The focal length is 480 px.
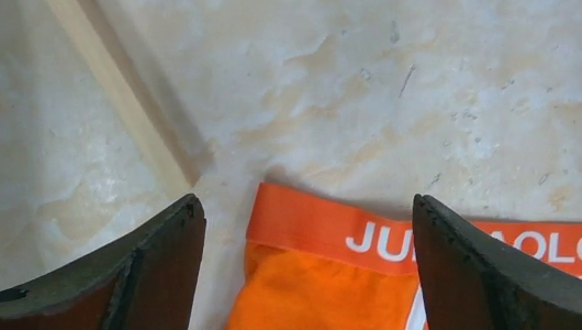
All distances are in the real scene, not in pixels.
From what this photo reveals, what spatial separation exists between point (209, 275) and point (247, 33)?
131mm

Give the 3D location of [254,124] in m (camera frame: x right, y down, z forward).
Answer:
(-0.019, -0.021, 0.246)

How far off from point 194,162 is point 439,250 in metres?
0.159

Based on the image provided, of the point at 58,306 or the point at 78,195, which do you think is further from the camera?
the point at 78,195

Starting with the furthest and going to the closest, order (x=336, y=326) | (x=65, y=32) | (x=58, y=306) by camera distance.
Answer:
(x=336, y=326) → (x=65, y=32) → (x=58, y=306)

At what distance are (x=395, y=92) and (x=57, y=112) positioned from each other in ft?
0.567

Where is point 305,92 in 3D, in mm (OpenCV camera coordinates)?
(8, -37, 243)

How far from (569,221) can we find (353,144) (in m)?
0.132

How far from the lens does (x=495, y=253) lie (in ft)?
0.318

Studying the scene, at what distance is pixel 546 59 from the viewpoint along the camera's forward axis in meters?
0.242

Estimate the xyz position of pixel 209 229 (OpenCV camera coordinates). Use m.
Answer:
(-0.044, 0.034, 0.257)

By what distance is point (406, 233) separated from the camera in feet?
0.815

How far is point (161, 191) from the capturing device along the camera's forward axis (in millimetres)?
252

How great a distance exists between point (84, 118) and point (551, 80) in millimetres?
244

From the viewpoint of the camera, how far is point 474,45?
23.9cm

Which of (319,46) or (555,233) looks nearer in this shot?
(319,46)

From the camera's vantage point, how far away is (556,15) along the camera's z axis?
23.7cm

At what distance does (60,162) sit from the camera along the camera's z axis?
0.813 feet

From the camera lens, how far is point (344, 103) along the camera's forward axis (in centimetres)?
24.5

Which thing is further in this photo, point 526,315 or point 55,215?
point 55,215

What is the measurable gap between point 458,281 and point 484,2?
0.595 feet

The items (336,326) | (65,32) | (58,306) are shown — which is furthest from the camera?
(336,326)

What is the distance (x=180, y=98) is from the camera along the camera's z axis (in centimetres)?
24.2
